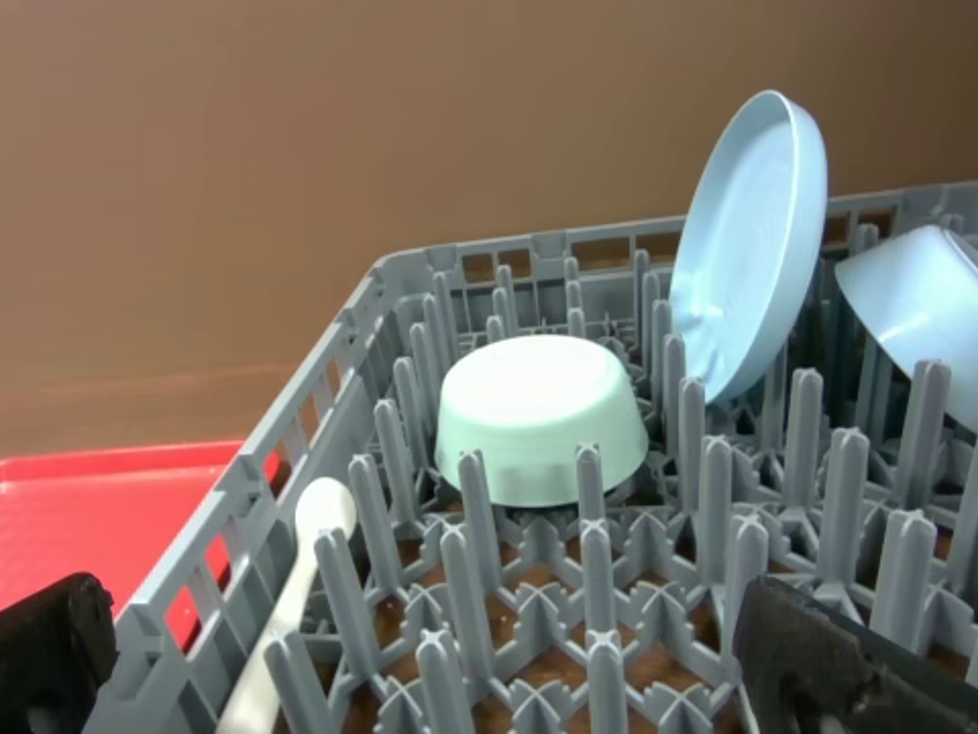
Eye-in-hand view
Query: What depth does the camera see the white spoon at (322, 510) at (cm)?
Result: 35 centimetres.
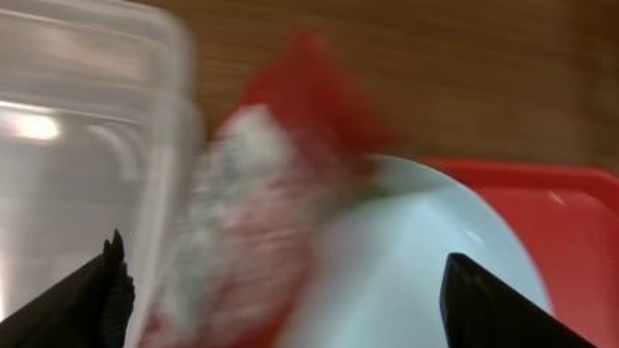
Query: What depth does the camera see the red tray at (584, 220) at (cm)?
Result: 31 centimetres.
